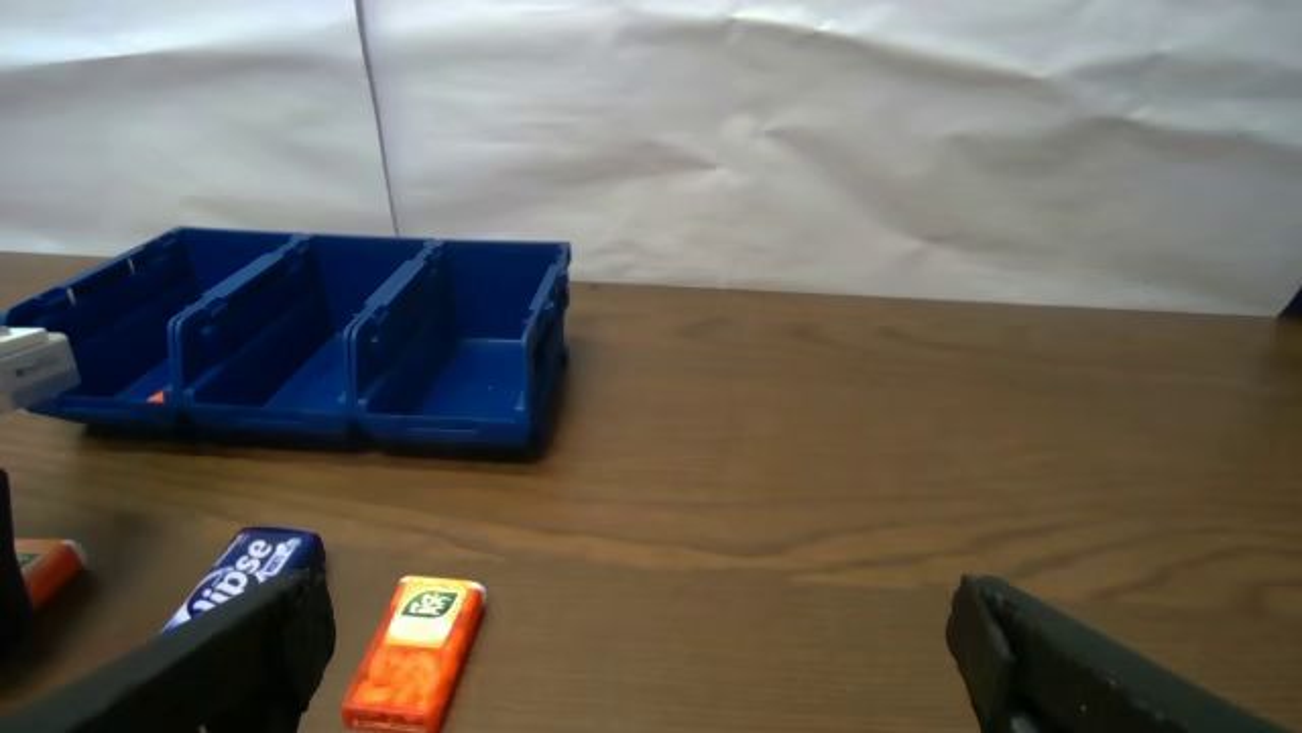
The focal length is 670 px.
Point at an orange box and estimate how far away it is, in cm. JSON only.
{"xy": [403, 681], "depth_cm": 25.2}
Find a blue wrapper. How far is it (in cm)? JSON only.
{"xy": [269, 550], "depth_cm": 29.3}
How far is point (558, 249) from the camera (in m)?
0.462
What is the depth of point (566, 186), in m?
0.569
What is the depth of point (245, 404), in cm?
41.2
